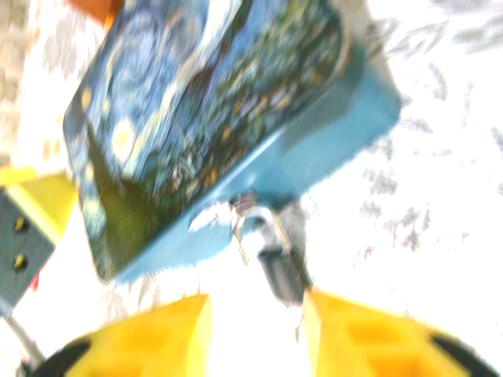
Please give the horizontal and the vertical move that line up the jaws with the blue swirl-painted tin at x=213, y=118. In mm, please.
Left by 17 mm, then up by 46 mm.
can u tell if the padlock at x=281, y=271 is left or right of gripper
Right.
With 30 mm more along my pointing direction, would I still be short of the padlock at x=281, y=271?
Yep.
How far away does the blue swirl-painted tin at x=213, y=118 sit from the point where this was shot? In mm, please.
120 mm.
